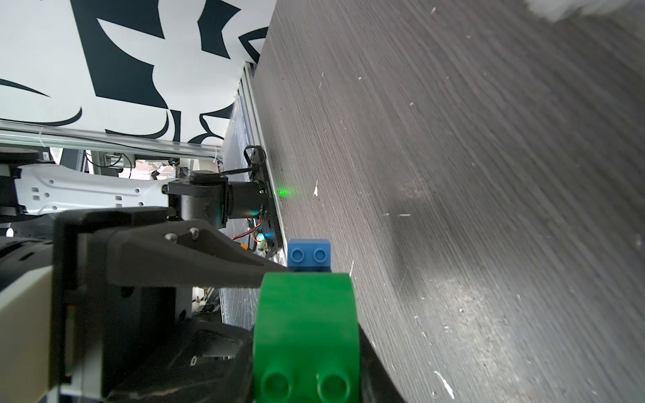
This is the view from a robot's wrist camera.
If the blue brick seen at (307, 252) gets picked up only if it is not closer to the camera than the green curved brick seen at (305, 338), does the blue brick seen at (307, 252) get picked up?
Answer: yes
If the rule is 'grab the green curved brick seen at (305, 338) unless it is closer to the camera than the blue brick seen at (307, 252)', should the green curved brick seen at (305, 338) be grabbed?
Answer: no
